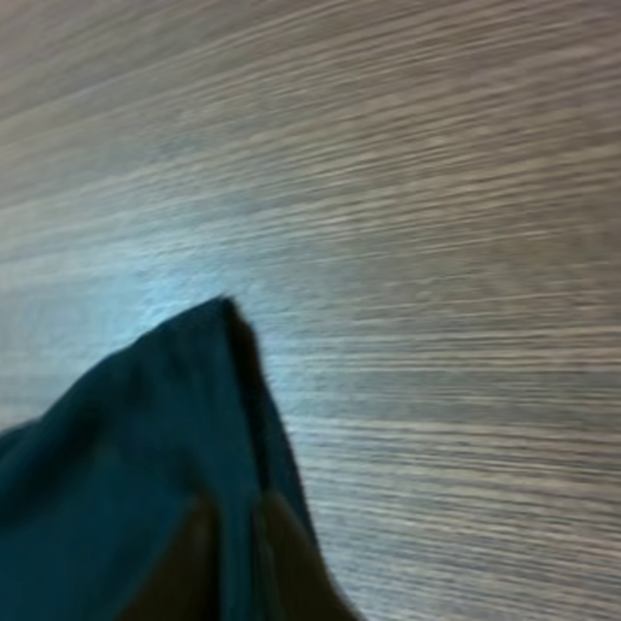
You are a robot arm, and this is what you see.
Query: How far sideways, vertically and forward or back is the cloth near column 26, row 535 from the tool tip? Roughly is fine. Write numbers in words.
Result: Nine centimetres left, eleven centimetres down, ten centimetres forward
